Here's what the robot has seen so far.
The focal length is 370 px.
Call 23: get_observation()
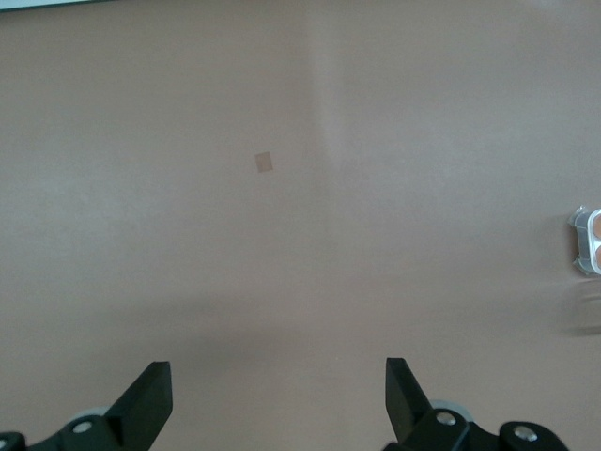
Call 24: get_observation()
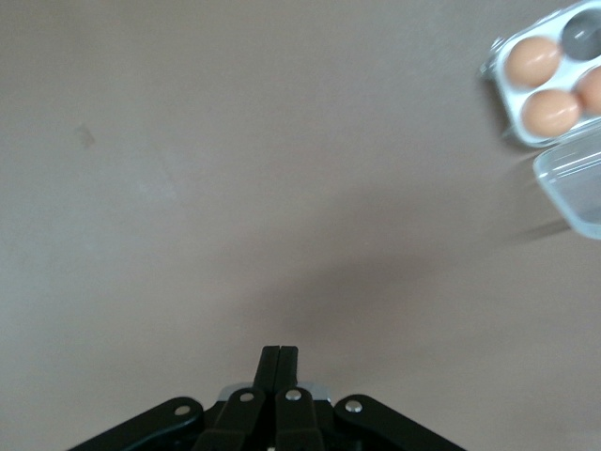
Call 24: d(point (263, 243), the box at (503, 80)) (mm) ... 308
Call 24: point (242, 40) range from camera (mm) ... 400
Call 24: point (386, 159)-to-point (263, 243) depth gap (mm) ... 64
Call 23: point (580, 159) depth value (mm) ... 561
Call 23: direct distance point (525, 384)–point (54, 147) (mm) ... 840
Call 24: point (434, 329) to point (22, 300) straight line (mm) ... 644
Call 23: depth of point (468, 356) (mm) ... 571
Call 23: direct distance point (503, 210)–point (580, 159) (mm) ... 143
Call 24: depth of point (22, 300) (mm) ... 597
